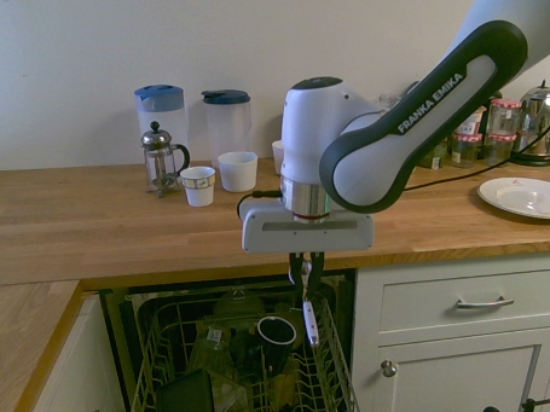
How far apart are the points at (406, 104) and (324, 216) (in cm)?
24.1
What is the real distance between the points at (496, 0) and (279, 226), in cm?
39.8
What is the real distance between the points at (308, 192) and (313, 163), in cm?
4.2
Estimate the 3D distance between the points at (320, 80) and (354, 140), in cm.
14.2
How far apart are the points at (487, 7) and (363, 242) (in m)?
0.367
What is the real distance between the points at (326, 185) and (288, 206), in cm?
13.3
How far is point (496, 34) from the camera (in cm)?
47.4
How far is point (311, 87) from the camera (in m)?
0.612
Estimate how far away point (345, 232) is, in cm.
73.0
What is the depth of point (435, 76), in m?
0.496
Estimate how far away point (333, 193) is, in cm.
56.4
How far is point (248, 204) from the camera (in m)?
0.707
